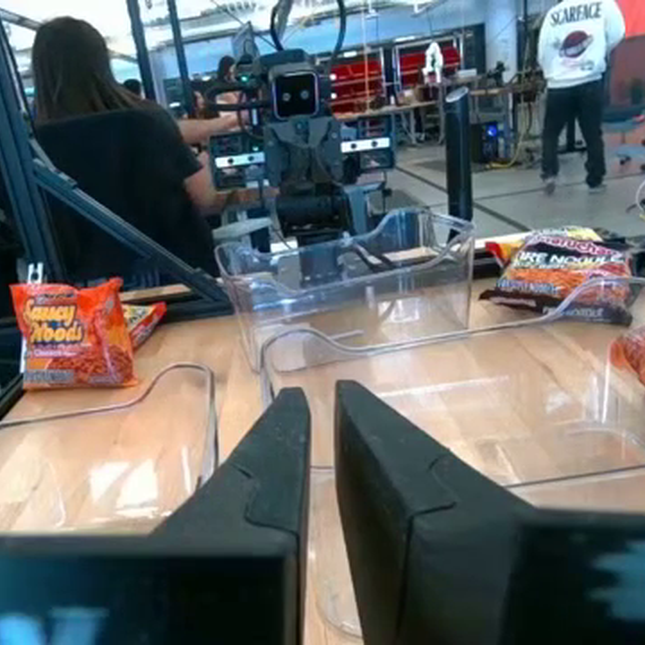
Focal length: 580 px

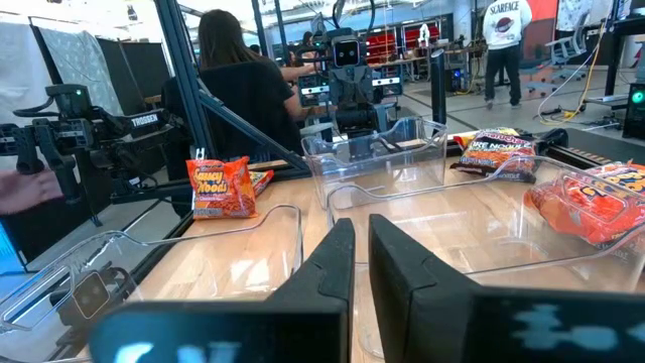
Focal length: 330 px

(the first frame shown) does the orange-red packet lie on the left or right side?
left
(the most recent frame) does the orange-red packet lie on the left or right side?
left
